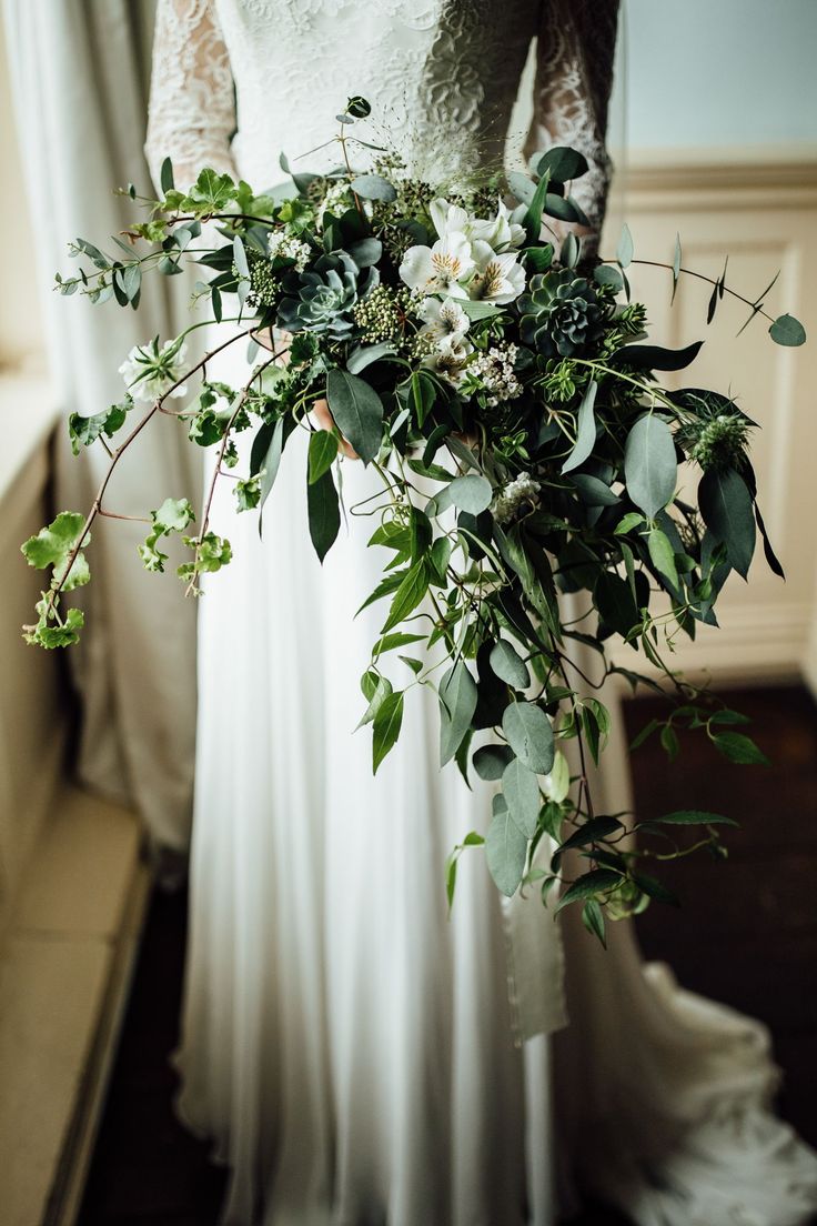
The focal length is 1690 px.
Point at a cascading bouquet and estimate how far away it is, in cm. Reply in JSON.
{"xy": [459, 466], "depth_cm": 126.8}
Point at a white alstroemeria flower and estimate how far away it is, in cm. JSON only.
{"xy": [439, 267], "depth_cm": 127.3}
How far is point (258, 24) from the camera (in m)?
1.530
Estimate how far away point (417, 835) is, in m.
1.653
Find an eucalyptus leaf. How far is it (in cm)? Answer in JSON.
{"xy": [651, 463], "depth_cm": 117.8}
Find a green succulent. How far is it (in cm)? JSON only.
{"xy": [324, 295], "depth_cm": 126.9}
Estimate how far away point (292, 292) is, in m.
1.292
